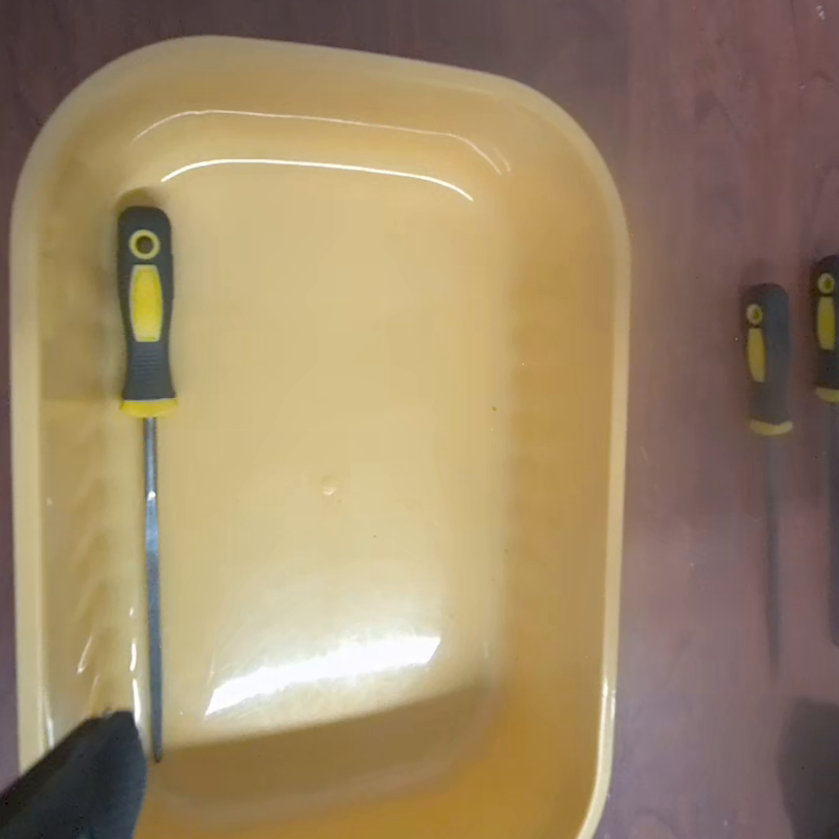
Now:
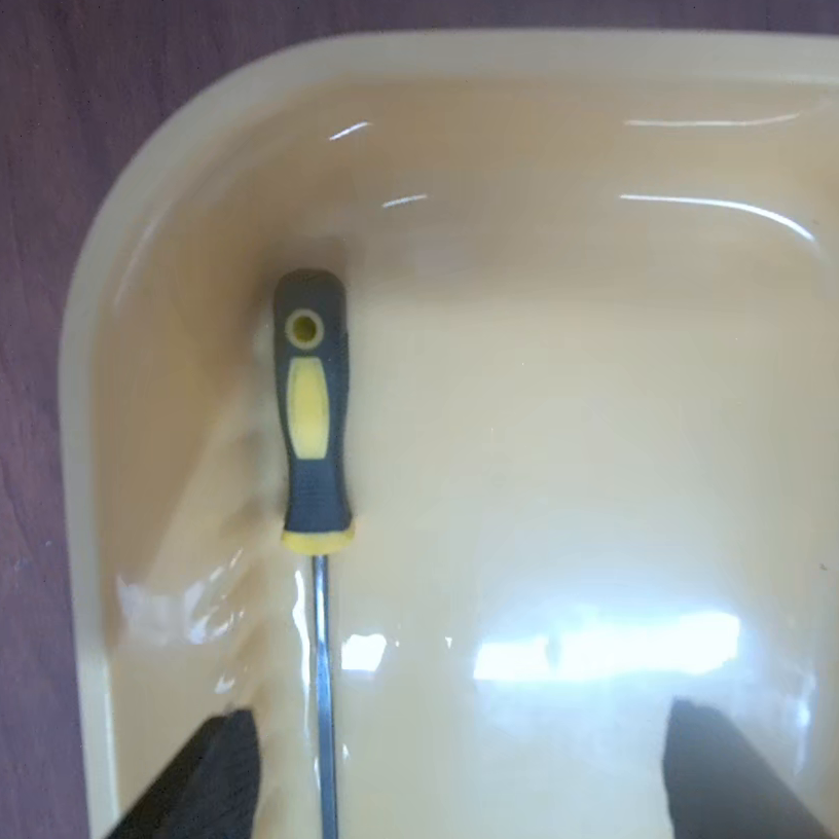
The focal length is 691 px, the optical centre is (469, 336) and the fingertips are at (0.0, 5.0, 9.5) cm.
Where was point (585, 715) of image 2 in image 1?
[350, 532]
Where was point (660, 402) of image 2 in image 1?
[387, 302]
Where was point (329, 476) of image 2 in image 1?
[161, 356]
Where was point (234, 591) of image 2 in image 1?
[83, 457]
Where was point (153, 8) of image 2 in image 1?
[10, 13]
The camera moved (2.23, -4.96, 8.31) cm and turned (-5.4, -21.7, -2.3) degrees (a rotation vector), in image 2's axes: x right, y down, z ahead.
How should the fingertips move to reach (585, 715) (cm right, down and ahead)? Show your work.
Same point in image 1: (350, 532)
Lens distortion: small
Without the rotation = (350, 532) rotated by (5.4, 21.7, 2.3) degrees = (608, 464)
Parallax in y = 464 - 715 = -251 px
Pixels from centre = 464 - 336 = 128 px
Depth = (focal length × move down - pixels from centre × move ahead) / parallax = (691 × (-4.96) - 128 × 8.31) / (-251) = (-3427.36 - 1063.68) / (-251) = -4491.04 / (-251) = 17.9 cm
Right of the camera ≈ 3.0 cm
Down from the camera ≈ 9.2 cm
Offset = (right, down, depth) - fingertips = (3.0, 9.2, 17.9) - (0.0, 5.0, 9.5) = (3.0, 4.2, 8.4) cm
Would closing now pinch that exact spot? no
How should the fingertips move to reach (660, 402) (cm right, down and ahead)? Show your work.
Same point in image 1: (387, 302)
Lens distortion: small
Without the rotation = (387, 302) rotated by (5.4, 21.7, 2.3) degrees = (657, 236)
Parallax in y = 236 - 402 = -166 px
Pixels from centre = 236 - 336 = -100 px
Depth = (focal length × move down - pixels from centre × move ahead) / parallax = (691 × (-4.96) - (-100) × 8.31) / (-166) = (-3427.36 - (-831)) / (-166) = -2596.36 / (-166) = 15.6 cm
Right of the camera = (x - centre x) × depth / focal length = (660 - 469) × 15.6 / 691 = 4.3 cm
Down from the camera = (y - centre y) × depth / focal length = (402 - 336) × 15.6 / 691 = 1.5 cm
Offset = (right, down, depth) - fingertips = (4.3, 1.5, 15.6) - (0.0, 5.0, 9.5) = (4.3, -3.5, 6.1) cm
Would closing now pinch that exact spot? no
